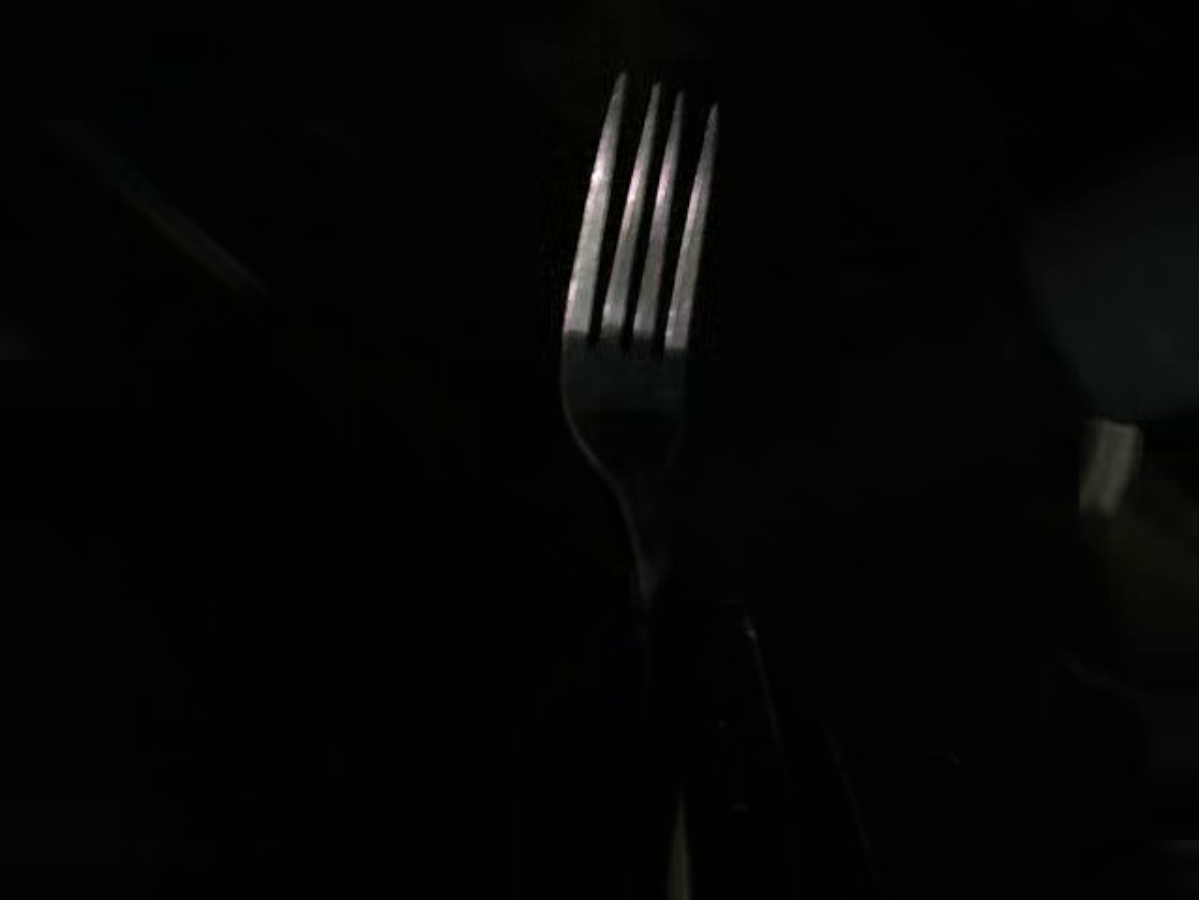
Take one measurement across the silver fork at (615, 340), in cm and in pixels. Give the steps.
Physical span ≈ 1.9 cm
Opposite edges: (562, 334), (687, 348)
Apparent span = sqrt((687 - 562)^2 + (348 - 334)^2) = 126 px
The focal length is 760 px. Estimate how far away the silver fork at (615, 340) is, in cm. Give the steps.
Distance from the camera = focal length * physical span / apparent span = 760 * 1.9 / 126 = 11.5 cm
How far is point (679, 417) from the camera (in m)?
0.11
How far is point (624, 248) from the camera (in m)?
0.12
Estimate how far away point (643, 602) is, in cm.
9.7
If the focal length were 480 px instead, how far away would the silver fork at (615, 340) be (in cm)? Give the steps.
Distance from the camera = focal length * physical span / apparent span = 480 * 1.9 / 126 = 7.2 cm
